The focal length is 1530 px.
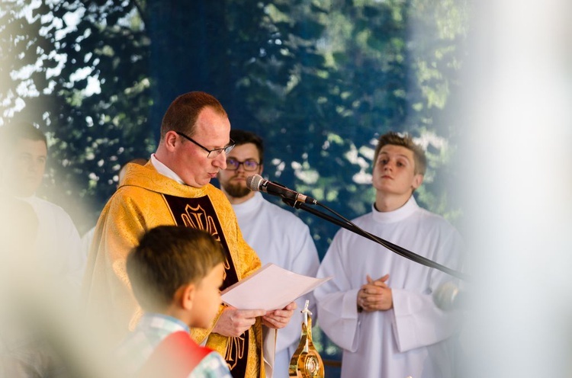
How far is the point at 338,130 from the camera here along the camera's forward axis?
10828 mm

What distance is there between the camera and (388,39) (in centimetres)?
1066

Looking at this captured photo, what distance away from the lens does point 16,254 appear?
8.81m

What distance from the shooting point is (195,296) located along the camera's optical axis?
379 centimetres

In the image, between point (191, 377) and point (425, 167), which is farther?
point (425, 167)

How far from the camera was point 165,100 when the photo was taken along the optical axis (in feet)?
36.8

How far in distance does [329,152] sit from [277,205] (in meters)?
0.58

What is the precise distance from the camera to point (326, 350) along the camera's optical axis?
10.6 m

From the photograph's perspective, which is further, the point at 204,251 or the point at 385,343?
the point at 385,343

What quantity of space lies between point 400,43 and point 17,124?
8.76ft

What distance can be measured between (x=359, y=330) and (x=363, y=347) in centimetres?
13

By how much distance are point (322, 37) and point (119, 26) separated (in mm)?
1497

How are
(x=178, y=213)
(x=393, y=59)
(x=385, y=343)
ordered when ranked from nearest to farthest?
(x=178, y=213)
(x=385, y=343)
(x=393, y=59)

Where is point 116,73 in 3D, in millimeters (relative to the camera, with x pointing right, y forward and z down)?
(-1229, 11086, -837)

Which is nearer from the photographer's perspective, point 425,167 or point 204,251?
point 204,251

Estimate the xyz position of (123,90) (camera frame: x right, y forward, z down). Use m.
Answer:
(-1.17, 11.08, -0.71)

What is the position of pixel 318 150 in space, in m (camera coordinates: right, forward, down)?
(0.23, 10.89, -0.27)

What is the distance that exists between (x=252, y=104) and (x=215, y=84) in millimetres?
331

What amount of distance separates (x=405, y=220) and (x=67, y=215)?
234cm

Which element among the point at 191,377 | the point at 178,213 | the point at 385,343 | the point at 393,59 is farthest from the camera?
the point at 393,59

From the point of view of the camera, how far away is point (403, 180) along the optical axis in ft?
30.5

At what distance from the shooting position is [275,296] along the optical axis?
18.4ft

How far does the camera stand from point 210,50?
11.4 m
